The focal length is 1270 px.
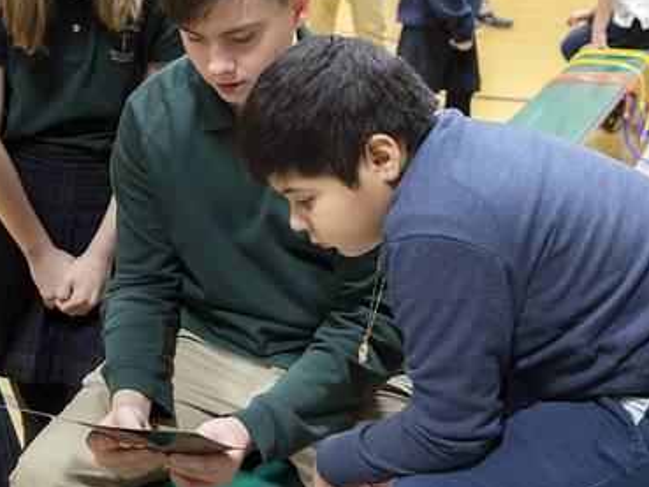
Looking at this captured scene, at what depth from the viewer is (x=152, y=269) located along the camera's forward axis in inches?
84.6

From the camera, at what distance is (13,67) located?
7.90 feet

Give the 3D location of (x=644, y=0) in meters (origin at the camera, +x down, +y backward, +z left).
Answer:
(-1.11, -5.91, -1.46)

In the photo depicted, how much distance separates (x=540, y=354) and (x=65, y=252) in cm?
119

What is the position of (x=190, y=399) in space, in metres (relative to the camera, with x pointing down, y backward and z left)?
(0.26, -2.14, 0.23)

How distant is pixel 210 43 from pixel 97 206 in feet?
2.25

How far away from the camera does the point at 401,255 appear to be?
1.54m

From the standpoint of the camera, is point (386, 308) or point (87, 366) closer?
point (386, 308)

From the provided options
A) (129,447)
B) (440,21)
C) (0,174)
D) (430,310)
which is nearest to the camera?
(430,310)

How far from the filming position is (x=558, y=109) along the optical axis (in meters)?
4.58

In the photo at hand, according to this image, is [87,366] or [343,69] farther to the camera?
[87,366]

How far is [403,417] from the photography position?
1.67m

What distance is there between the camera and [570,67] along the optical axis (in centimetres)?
544

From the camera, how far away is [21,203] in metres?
2.44

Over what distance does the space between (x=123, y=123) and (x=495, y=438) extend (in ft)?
2.78

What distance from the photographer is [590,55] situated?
5.64 meters

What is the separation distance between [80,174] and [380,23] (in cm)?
418

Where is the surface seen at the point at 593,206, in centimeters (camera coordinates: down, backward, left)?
(-5, -161, -33)

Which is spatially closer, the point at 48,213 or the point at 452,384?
the point at 452,384

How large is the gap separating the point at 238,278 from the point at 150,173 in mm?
228

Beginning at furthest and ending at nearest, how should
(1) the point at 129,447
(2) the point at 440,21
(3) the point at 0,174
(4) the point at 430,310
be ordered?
(2) the point at 440,21
(3) the point at 0,174
(1) the point at 129,447
(4) the point at 430,310

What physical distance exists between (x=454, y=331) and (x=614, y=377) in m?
0.26

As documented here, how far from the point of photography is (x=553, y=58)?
8157mm
